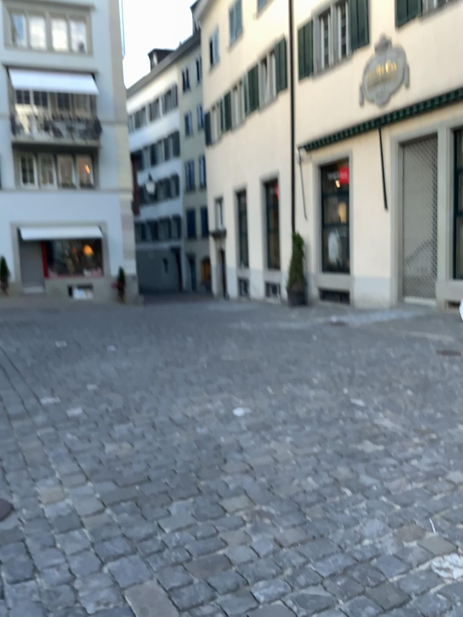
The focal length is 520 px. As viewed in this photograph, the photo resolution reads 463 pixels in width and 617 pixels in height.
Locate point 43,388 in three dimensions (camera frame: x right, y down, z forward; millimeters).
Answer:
(-1700, 785, 4719)

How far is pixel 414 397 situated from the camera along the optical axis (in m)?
4.31

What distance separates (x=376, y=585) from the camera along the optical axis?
1958 millimetres

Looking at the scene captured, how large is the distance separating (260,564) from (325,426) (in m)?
1.71

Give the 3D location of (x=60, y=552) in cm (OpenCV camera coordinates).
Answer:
(-72, 106, 221)

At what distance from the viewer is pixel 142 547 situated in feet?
7.32

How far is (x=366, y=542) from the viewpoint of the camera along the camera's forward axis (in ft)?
7.34

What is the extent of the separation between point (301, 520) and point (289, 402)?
1.86m

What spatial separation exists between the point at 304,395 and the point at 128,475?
6.39 ft

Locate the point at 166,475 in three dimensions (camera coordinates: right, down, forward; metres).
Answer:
(-0.36, 0.98, 2.93)

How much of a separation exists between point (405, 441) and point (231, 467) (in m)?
1.20

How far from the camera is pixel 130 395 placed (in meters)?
4.47

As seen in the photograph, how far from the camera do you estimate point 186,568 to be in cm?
207

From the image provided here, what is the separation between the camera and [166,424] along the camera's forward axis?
12.4ft

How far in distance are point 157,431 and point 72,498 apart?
3.29ft

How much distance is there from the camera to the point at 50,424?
3799mm

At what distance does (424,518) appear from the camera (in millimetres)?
2416
